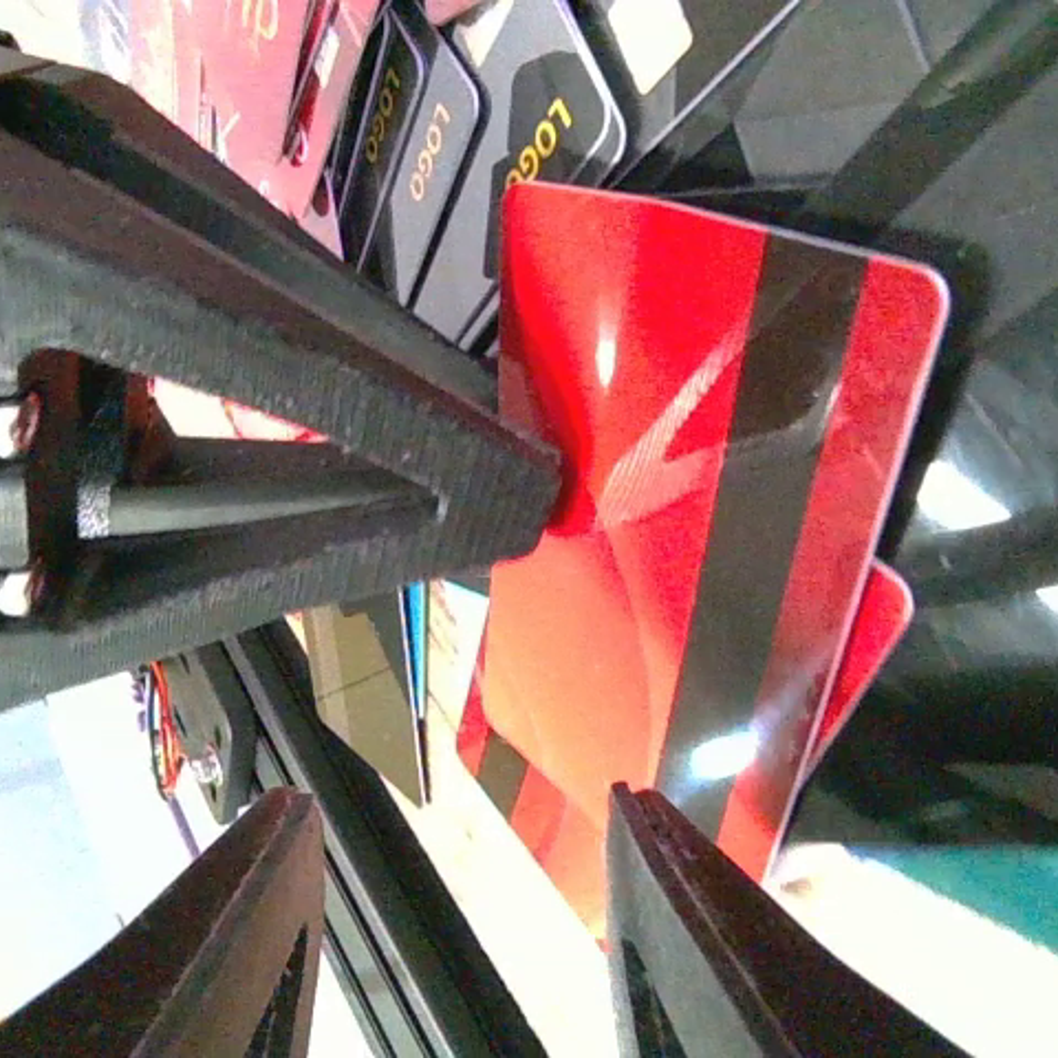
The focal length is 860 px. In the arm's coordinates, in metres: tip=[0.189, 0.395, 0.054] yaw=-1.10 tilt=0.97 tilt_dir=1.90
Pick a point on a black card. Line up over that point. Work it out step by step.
Black card: at (525, 49)
Spot straight below the gripper: (658, 753)
Error right in the image ≈ -0.025 m
Error up in the image ≈ 0.085 m
Image right, in the arm's axes = (cos(yaw), sin(yaw)) = (cos(-1.10), sin(-1.10)) = (0.454, -0.891)
Image up, in the arm's axes = (-sin(yaw), cos(yaw)) = (0.891, 0.454)
Move = error right · image right + error up · image up = -0.025 · (0.454, -0.891) + 0.085 · (0.891, 0.454) = (0.064, 0.061) m
Target = tip + move = (0.189, 0.395) + (0.064, 0.061) = (0.253, 0.456) m
Length of the move = √(0.064² + 0.061²) = 0.088 m
Lined up already (within 0.02 m)? 0.088 ≥ 0.02, so no
